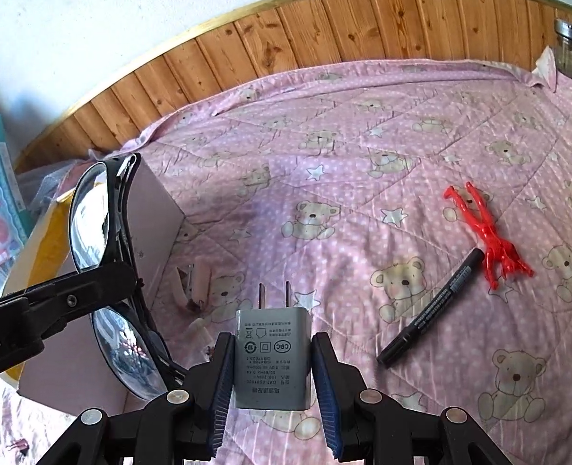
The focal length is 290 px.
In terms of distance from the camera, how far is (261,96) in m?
0.597

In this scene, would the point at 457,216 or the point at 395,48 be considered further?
the point at 395,48

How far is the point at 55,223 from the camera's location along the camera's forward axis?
0.384 m

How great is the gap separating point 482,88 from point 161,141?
732 millimetres

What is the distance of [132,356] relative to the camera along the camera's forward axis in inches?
5.01

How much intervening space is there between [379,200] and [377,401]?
0.266m

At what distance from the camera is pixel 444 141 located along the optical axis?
1.143 ft

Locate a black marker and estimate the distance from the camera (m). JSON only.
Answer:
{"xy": [430, 314], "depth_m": 0.199}

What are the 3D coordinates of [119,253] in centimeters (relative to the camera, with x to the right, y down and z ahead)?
(-8.6, 0.9, 13.3)

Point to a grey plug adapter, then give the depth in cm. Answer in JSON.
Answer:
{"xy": [272, 358], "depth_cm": 10.5}

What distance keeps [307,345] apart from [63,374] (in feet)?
0.735

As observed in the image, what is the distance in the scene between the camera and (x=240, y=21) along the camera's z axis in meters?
0.483

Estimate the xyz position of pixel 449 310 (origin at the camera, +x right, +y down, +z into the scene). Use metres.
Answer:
(0.134, 0.059, 0.205)

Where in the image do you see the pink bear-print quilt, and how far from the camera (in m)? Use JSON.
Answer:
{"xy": [368, 178], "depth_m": 0.340}

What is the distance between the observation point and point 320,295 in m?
0.254

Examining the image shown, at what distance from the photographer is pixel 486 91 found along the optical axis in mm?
419

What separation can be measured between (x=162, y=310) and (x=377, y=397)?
0.286m

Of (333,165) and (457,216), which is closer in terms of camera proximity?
(457,216)

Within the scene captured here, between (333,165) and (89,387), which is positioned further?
(333,165)

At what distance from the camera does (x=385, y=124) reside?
1.367 feet
